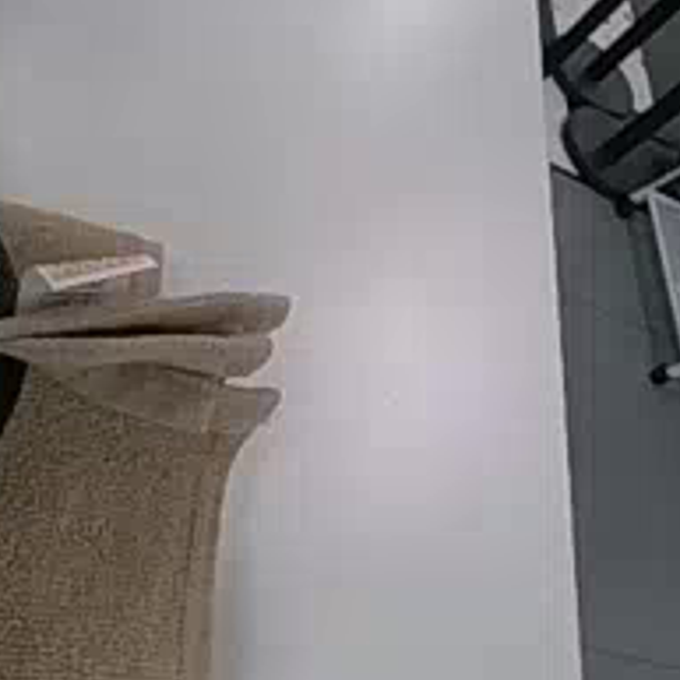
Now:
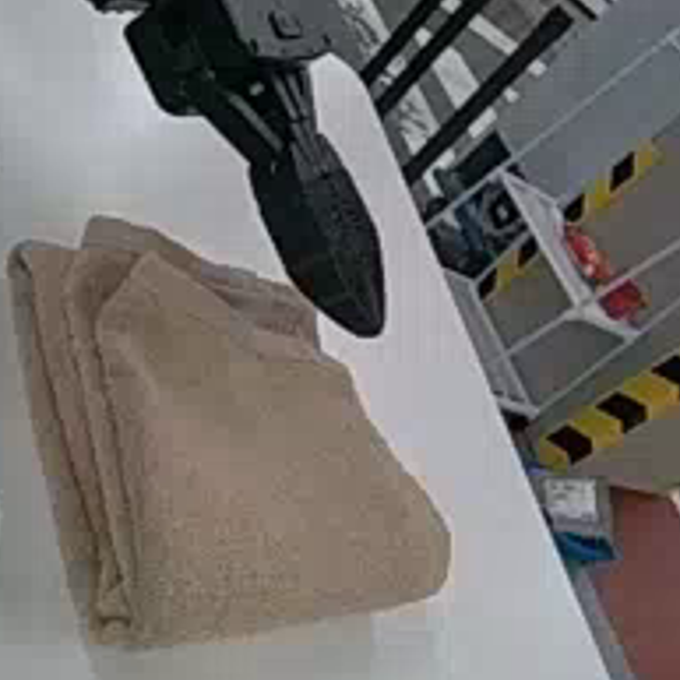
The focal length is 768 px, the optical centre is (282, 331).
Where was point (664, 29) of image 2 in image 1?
out of view
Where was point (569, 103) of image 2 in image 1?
out of view
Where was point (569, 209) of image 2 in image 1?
out of view
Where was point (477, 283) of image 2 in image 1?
out of view
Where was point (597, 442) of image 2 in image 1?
out of view
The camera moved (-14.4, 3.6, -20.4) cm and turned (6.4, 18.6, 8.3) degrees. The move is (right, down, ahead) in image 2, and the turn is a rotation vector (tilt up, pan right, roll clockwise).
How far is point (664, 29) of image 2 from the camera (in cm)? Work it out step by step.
Same point in image 1: out of view, so can't triangulate
Depth by eye ≈ 234.5 cm
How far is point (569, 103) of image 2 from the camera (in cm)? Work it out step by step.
Same point in image 1: out of view, so can't triangulate
Depth by eye ≈ 257.1 cm
